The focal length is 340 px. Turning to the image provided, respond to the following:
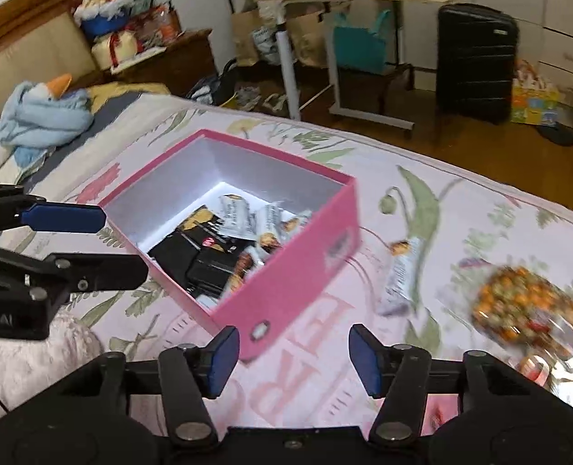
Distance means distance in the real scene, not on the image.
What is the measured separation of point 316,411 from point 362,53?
1517 mm

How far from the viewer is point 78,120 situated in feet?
2.884

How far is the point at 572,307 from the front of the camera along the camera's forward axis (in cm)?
25.2

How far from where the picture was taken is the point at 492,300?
30.5cm

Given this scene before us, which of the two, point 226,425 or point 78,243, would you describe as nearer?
point 226,425

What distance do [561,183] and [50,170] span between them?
70.96 inches

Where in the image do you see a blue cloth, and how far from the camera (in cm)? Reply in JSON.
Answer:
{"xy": [43, 115], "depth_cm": 79.8}

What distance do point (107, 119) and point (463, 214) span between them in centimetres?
100.7

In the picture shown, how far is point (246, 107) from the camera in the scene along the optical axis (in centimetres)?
161.8

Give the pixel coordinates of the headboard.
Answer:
(2, 47)

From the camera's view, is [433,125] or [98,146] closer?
[98,146]

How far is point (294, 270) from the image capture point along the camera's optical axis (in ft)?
1.066

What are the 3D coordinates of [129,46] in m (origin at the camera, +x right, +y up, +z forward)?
(-0.650, 0.785, 1.136)

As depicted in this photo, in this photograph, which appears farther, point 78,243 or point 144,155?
point 144,155

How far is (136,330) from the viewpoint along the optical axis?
39.4 centimetres

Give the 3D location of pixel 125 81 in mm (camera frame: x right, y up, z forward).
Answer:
(-614, 590, 1095)

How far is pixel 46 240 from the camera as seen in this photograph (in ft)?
1.902

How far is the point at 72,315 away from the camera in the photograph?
428 mm

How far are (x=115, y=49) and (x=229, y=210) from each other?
1132 millimetres

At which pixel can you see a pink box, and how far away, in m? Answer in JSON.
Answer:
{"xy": [297, 260], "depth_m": 0.321}
